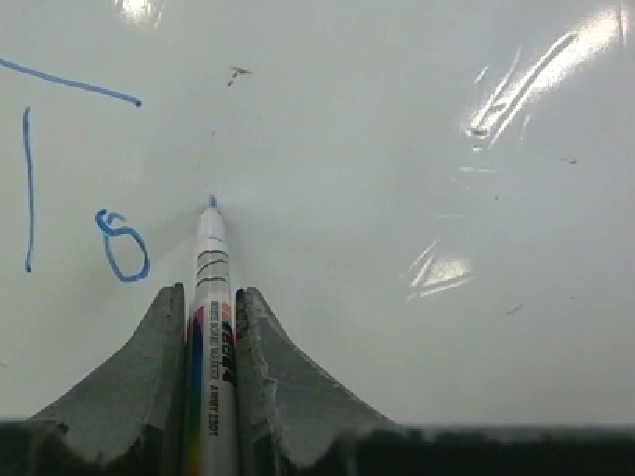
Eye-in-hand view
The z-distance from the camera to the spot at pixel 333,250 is 21.3 centimeters.
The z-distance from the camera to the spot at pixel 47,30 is 18.6 centimeters.
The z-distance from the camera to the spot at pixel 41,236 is 21.2 centimeters.
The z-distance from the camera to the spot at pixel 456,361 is 22.7 centimeters.
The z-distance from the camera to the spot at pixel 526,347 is 22.4 centimeters.
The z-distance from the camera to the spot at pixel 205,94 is 19.4 centimeters.
